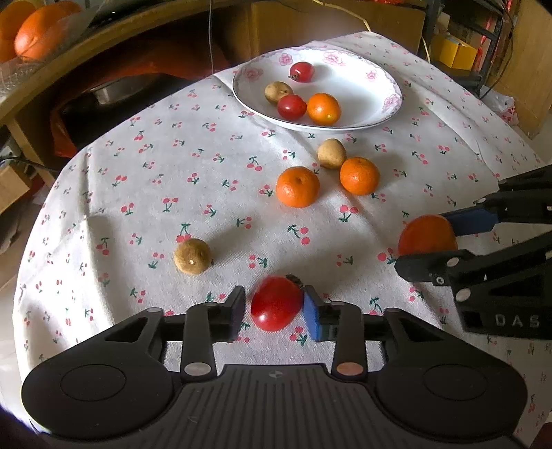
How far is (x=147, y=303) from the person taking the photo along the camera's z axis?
165 mm

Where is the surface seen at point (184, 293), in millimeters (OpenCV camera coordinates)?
(-63, 41, 169)

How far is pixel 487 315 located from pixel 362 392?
0.222 feet

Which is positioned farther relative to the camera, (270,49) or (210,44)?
(270,49)

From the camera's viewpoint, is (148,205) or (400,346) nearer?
(400,346)

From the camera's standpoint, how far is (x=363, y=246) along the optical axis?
179 millimetres

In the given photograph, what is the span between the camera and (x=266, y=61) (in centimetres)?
26.6

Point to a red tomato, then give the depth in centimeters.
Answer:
(276, 305), 13.5 centimeters

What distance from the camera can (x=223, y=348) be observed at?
15.2 cm

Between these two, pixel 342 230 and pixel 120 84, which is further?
pixel 120 84

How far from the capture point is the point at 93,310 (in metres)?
0.159

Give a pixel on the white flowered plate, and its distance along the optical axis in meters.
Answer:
[358,82], 0.262 meters

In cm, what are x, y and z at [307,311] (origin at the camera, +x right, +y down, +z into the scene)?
(1.6, 3.8, 12.3)

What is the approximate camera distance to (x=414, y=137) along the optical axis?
23.2 cm

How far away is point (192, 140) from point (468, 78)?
3.506ft

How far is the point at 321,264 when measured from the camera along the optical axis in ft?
0.577

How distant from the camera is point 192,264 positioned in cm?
16.0

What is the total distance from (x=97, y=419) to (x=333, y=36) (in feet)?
1.752

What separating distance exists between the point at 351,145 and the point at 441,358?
0.209 meters
